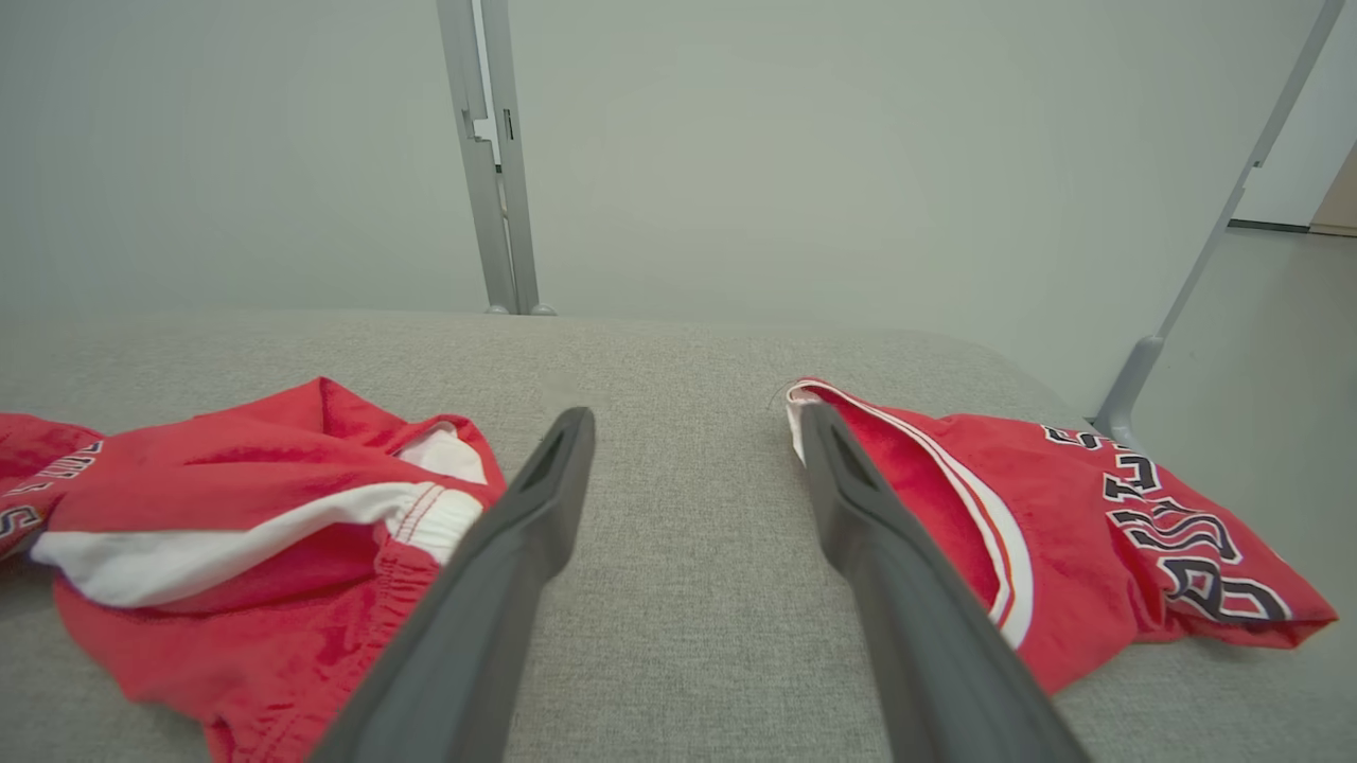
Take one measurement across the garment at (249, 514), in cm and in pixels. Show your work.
Physical span: about 15.8 cm
Edge pixels: (122, 688), (343, 388)
Apparent span = sqrt((343 - 122)^2 + (688 - 388)^2) = 373 px
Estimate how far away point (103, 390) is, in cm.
33.0
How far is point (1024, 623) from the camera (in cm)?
19.4
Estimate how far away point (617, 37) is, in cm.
60.2
